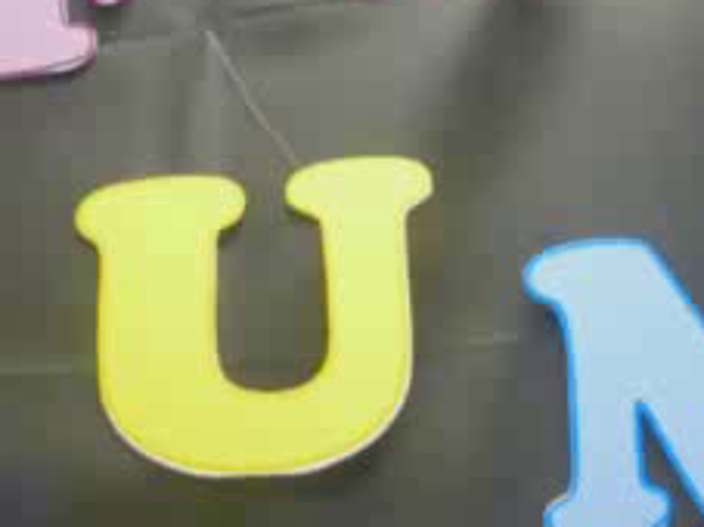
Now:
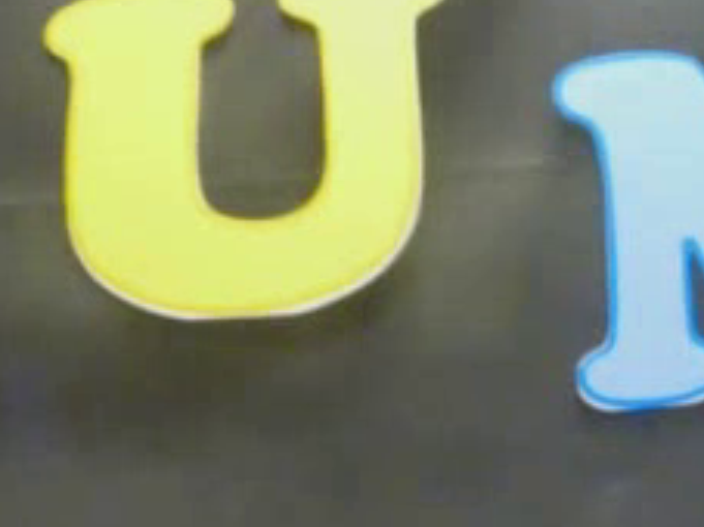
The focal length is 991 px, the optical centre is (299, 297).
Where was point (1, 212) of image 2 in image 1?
[38, 379]
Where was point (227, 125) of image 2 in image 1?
[241, 307]
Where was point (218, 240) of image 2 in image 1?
[235, 409]
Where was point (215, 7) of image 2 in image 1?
[228, 199]
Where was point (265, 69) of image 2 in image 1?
[273, 257]
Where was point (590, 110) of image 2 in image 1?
[556, 292]
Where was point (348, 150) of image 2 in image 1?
[348, 331]
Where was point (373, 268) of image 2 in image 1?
[370, 434]
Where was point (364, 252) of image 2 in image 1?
[362, 420]
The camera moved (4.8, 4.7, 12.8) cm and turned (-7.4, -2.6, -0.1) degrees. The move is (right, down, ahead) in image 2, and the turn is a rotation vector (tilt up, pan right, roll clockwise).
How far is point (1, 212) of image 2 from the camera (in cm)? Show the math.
Match in image 1: (38, 379)
Lens distortion: too large to triangulate
Estimated depth ≈ 84.0 cm
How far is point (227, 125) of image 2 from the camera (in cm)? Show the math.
Match in image 1: (241, 307)
Lens distortion: too large to triangulate
Estimated depth ≈ 82.4 cm
